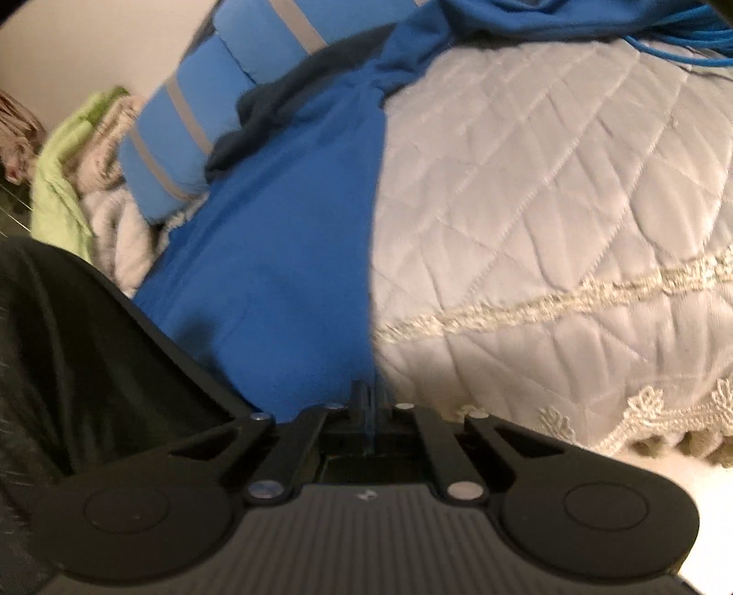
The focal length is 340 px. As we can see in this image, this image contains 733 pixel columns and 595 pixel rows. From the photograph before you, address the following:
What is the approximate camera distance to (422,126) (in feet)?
0.829

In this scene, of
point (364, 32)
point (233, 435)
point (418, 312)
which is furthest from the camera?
point (364, 32)

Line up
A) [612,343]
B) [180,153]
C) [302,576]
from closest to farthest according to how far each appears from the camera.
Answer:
[302,576] → [612,343] → [180,153]

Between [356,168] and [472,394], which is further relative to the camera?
[356,168]

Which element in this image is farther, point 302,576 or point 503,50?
point 503,50

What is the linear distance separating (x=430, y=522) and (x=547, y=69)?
292mm

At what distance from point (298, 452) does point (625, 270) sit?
146 mm

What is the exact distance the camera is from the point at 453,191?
193 millimetres

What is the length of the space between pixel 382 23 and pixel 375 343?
54.6cm

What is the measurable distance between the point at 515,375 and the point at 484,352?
1.9cm

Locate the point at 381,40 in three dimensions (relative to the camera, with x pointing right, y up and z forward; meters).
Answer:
(0.028, 0.411, 0.414)

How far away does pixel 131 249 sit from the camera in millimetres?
849

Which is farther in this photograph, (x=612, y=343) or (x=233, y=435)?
(x=612, y=343)

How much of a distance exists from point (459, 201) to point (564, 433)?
0.137 metres

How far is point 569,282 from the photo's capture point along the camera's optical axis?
13.3cm

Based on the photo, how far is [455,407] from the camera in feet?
0.552

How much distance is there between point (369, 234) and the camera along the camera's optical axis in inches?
8.82

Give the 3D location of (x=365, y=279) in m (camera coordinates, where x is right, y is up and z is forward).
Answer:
(0.001, 0.015, 0.210)

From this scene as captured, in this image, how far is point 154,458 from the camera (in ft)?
0.188

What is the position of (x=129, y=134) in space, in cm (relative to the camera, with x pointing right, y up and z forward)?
(-69.9, 50.8, 74.7)

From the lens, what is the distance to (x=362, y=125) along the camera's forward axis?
29.4cm

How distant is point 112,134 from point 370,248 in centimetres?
123.0

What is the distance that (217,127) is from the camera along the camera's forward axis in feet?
2.230
